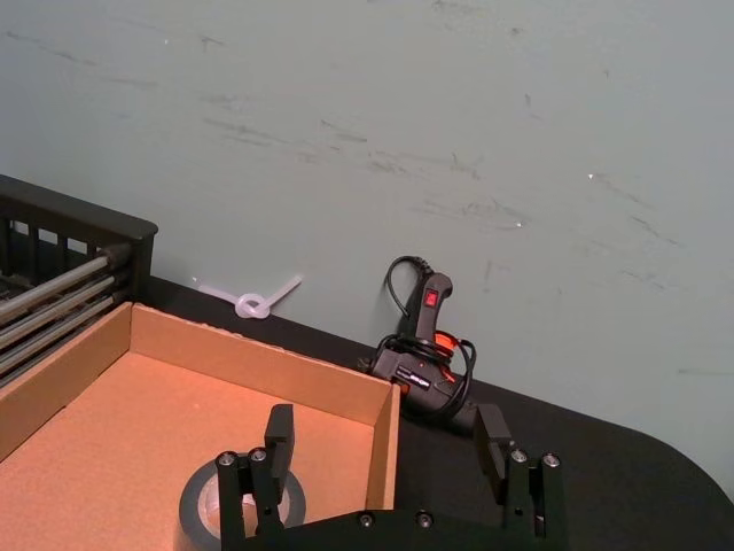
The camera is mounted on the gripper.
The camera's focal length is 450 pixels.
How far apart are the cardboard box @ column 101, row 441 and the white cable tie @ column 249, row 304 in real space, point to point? 17.9 cm
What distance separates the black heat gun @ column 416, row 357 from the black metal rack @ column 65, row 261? 26.5 cm
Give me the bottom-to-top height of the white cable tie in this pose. 4.1 cm
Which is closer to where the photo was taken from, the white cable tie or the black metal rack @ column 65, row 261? The black metal rack
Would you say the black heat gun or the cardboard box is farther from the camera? The black heat gun
